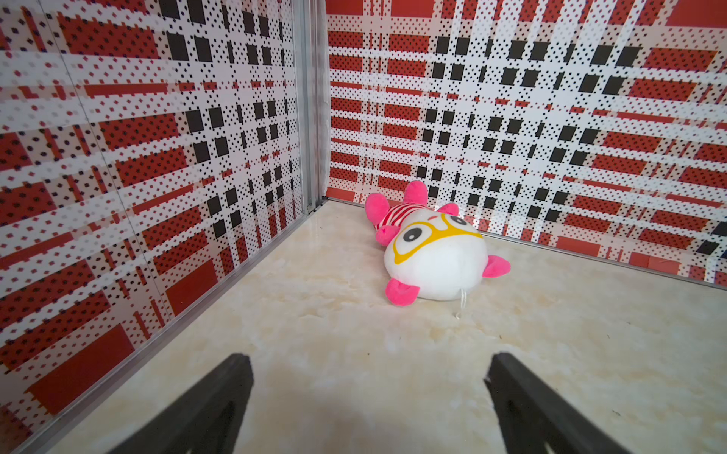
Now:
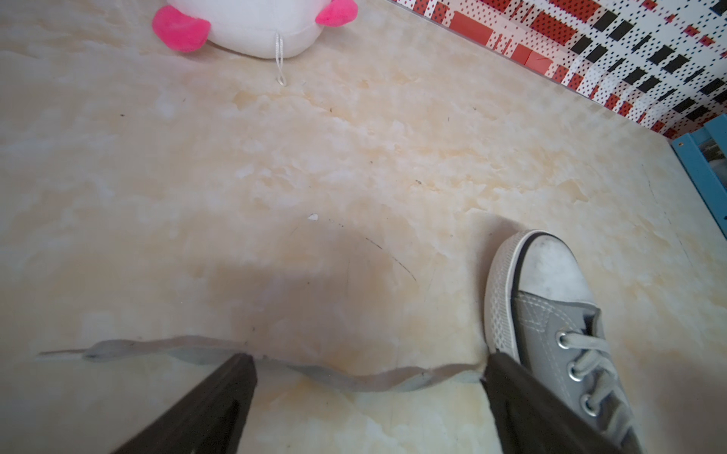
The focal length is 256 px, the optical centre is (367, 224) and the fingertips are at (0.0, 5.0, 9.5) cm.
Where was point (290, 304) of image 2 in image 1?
out of view
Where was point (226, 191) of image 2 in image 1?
[449, 422]
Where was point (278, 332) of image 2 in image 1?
out of view
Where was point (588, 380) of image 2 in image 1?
out of view
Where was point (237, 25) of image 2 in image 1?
[437, 286]
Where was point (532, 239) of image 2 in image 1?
out of view
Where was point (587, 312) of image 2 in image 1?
out of view
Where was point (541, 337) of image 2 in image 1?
out of view
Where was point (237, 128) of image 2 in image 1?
[439, 359]
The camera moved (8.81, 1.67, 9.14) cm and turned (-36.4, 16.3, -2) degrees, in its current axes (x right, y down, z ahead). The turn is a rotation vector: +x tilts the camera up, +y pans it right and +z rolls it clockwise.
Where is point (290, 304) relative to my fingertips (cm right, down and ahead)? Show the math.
In image 1: out of view, so can't triangulate
Depth: about 15.7 cm
Right of the camera: about -4.7 cm
Down from the camera: about 4.6 cm
From the fingertips = (right, down, depth) - fingertips = (-4.7, 4.6, 15.7) - (0.0, 5.0, 9.5) = (-4.7, -0.4, 6.2) cm
Between the fingers? no
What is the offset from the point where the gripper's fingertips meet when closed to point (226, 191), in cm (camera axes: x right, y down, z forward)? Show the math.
In image 1: (449, 422)
Lens distortion: small
Corrected for the turn = (449, 422) rotated by (36.4, -16.3, 2) degrees = (360, 227)
Parallax in x = 360 - 226 = 134 px
Pixels from centre = 360 - 367 = -7 px
Depth = (focal length * move right - pixels from centre * move ahead) / parallax = (256 * 8.81 - (-7) * 9.14) / 134 = (2255.36 - (-63.98)) / 134 = 2319.34 / 134 = 17.3 cm
Right of the camera = (x - centre x) * depth / focal length = (226 - 367) * 17.3 / 256 = -9.5 cm
Down from the camera = (y - centre y) * depth / focal length = (191 - 224) * 17.3 / 256 = -2.2 cm
From the fingertips = (right, down, depth) - fingertips = (-9.5, -2.2, 17.3) - (0.0, 5.0, 9.5) = (-9.5, -7.2, 7.8) cm
Between the fingers? no
